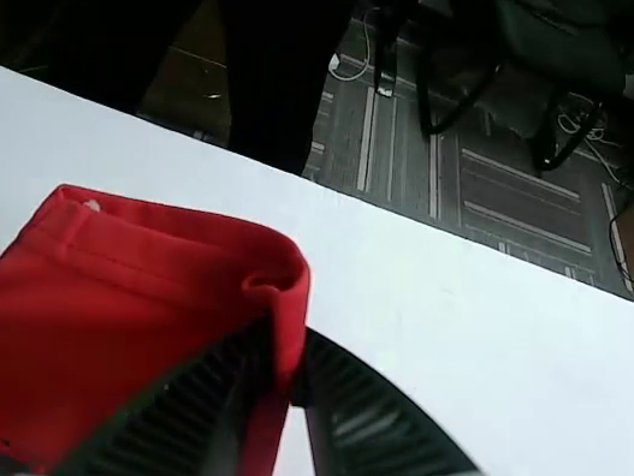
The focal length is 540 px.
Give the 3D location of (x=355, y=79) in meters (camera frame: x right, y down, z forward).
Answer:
(0.124, -0.512, 1.777)

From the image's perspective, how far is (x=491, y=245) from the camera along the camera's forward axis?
5.135 feet

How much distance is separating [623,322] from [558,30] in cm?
129.3

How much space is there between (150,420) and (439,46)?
206.7 centimetres

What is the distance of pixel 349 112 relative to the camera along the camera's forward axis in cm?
167.7

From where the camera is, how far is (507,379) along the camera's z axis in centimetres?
46.4

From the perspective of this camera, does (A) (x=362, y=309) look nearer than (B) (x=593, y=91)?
Yes

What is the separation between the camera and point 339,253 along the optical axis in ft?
1.566

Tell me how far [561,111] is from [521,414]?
1.797 m

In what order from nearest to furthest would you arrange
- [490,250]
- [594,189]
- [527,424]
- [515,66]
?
[527,424], [490,250], [515,66], [594,189]

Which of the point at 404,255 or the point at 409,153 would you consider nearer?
the point at 404,255

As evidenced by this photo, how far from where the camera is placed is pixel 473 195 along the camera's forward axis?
1664mm

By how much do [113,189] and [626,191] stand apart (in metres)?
1.958

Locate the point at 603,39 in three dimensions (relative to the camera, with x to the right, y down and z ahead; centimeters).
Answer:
(85.4, -59.3, 165.5)

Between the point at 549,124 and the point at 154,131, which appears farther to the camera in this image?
the point at 549,124

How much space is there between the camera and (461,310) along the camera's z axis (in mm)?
488

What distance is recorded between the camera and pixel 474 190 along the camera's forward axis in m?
1.675

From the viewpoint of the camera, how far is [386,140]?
166.9 centimetres

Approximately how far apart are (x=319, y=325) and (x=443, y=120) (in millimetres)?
1456

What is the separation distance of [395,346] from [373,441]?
362mm

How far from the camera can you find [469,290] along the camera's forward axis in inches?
19.89

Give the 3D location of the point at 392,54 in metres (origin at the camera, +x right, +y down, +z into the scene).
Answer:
(0.257, -0.623, 1.873)

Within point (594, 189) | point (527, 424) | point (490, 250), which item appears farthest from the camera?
point (594, 189)
